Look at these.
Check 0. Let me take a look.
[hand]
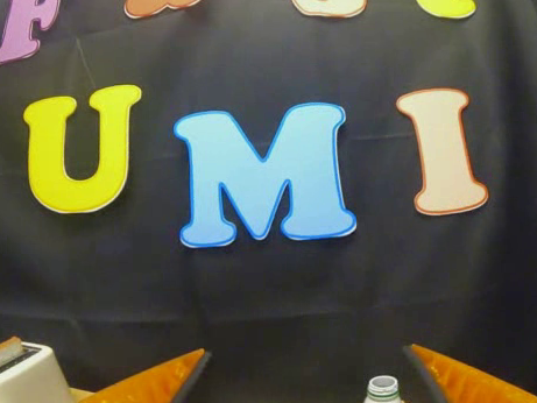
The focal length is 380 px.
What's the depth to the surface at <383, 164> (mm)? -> Approximately 722 millimeters.
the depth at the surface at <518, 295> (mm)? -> Approximately 680 millimeters.
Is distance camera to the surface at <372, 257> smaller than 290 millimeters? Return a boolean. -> False
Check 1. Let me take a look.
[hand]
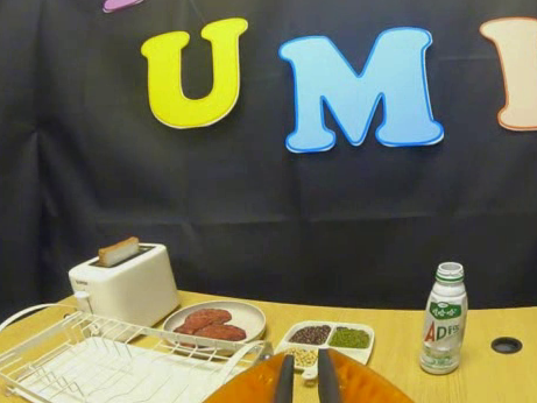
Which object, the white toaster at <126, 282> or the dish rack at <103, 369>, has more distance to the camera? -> The white toaster.
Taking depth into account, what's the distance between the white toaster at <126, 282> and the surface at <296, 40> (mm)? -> Approximately 693 millimeters.
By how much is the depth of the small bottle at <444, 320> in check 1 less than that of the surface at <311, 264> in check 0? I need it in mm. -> 270 millimeters.
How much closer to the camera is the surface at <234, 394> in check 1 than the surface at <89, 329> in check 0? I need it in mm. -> 633 millimeters.
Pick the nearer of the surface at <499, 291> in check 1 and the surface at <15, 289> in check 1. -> The surface at <499, 291> in check 1.
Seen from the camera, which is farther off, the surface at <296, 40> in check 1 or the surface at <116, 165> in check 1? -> The surface at <116, 165> in check 1.
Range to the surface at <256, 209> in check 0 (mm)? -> Approximately 736 millimeters.
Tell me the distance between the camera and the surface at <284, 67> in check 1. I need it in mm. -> Approximately 821 millimeters.
